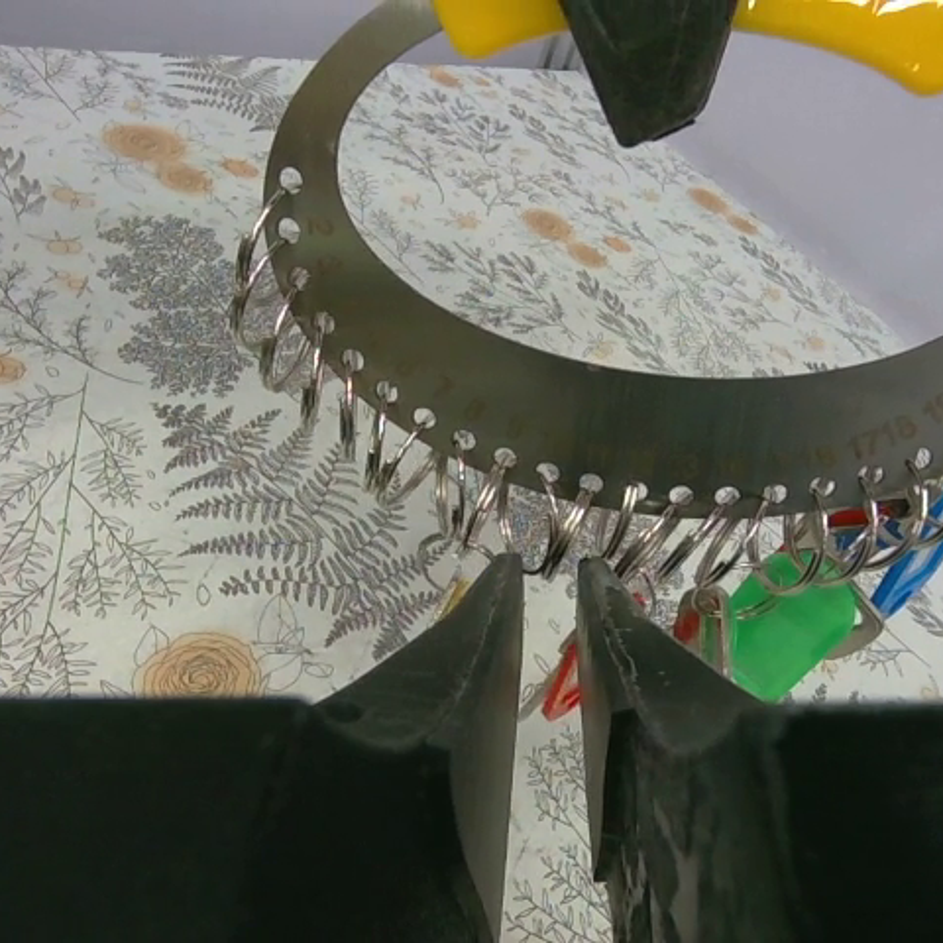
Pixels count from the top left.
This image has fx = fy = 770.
1. Estimate depth: the yellow grip at pixel (922, 40).
(a) 2 inches
(b) 4 inches
b
2. Left or right of the gripper: the yellow grip at pixel (922, 40)?
(a) left
(b) right
b
